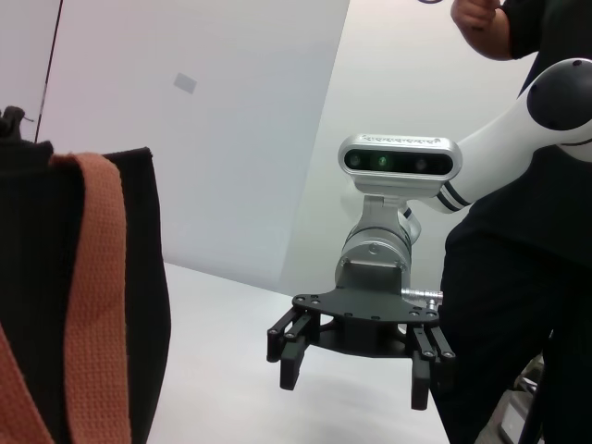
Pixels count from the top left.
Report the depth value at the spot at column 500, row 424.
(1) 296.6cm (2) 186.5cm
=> 2
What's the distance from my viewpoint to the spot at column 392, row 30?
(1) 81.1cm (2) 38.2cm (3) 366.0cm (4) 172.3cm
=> 4
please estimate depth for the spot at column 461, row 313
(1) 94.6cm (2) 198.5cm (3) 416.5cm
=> 1
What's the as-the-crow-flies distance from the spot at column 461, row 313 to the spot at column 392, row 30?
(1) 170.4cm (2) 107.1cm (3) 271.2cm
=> 2
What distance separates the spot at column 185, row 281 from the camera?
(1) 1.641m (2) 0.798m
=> 2
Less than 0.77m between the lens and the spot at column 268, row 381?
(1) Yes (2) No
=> 1
